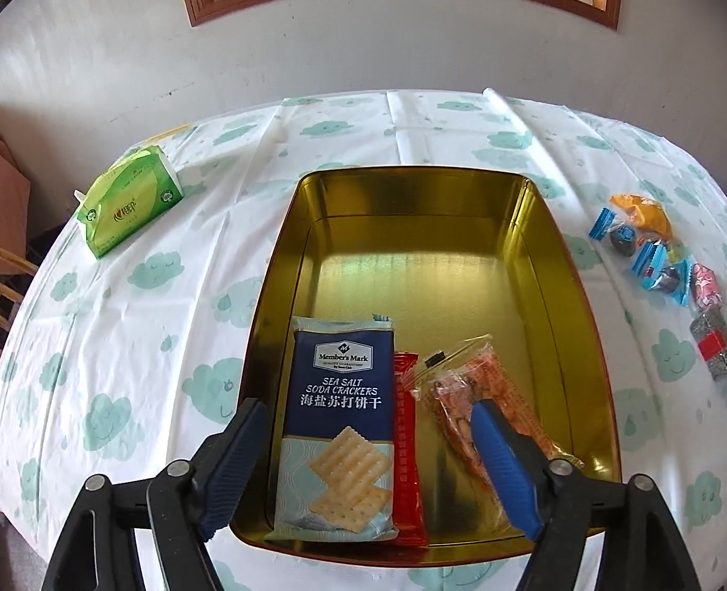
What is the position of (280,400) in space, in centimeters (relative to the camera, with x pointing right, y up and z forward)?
(-4.6, -5.8, 16.7)

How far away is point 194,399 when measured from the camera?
0.183 metres

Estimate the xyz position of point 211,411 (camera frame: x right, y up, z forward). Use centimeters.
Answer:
(-9.7, -7.2, 17.8)

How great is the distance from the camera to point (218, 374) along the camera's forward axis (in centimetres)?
19.3

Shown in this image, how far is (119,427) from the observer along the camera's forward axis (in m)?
0.172

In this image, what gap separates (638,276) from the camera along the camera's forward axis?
0.207 metres

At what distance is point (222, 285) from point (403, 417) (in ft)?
0.560

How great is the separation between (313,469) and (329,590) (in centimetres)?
7.7

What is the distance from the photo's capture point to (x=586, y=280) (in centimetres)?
21.0

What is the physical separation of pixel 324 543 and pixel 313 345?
0.328ft

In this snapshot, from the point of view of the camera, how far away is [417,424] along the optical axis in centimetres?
16.5

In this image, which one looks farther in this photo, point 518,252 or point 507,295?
point 518,252

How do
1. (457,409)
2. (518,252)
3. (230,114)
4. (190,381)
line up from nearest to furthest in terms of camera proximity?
1. (457,409)
2. (190,381)
3. (518,252)
4. (230,114)

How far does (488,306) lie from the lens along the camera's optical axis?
205mm

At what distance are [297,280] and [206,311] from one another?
7.8 cm

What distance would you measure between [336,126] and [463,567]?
0.455 meters

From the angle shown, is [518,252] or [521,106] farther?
[521,106]

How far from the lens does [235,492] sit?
2.80 inches

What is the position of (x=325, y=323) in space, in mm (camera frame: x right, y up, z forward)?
(-21, -15, 178)

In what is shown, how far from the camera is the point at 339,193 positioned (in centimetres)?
23.8

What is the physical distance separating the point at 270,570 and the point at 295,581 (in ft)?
0.051

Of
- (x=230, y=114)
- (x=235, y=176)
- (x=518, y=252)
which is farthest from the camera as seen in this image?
(x=230, y=114)

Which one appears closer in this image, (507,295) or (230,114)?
(507,295)
